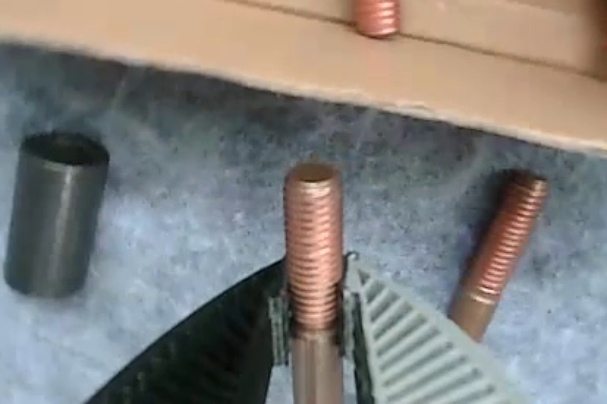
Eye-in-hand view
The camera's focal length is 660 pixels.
the loose sleeve length:
3.6 centimeters
farther object (the loose sleeve | the cardboard box):
the loose sleeve
distance from camera to the copper bolt:
11.0 centimeters
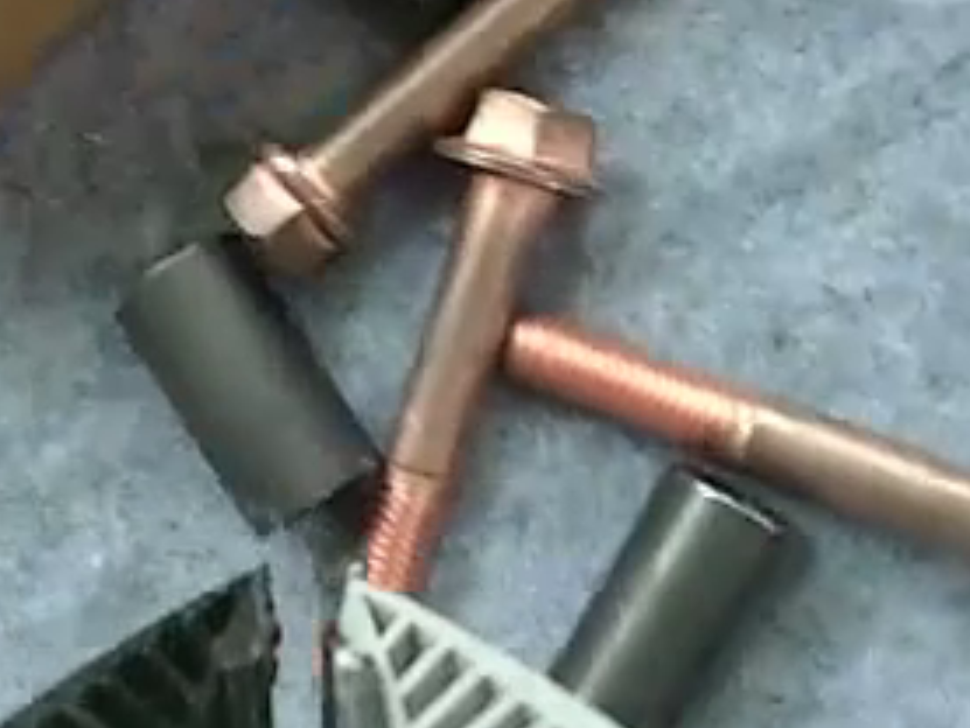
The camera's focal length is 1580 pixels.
the black sleeve length:
3.5 centimeters
distance from camera to the black sleeve:
18.5 centimeters
